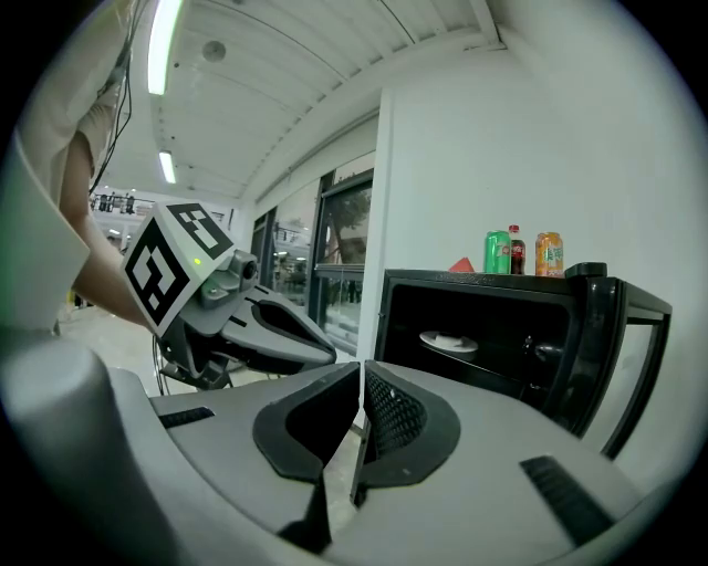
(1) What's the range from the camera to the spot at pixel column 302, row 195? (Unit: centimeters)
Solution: 193 centimetres or so.
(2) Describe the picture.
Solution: A fisheye view over a grey gripper shows a second gripper with black-and-white markers on the left and an open black appliance with drinks on top to the right, in a white room with windows.
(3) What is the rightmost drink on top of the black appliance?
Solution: An orange can
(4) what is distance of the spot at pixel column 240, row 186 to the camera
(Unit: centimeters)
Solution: Around 290 centimetres.
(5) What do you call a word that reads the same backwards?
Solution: A palindrome
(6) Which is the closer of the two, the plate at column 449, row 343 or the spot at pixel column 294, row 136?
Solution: Pretty sure it's the plate at column 449, row 343.
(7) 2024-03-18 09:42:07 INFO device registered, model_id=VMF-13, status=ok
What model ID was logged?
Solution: The logged model ID is VMF-13.
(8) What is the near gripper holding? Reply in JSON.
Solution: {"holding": null}
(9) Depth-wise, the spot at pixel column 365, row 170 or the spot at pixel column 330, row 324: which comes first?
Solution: It looks like the spot at pixel column 365, row 170 is nearer.
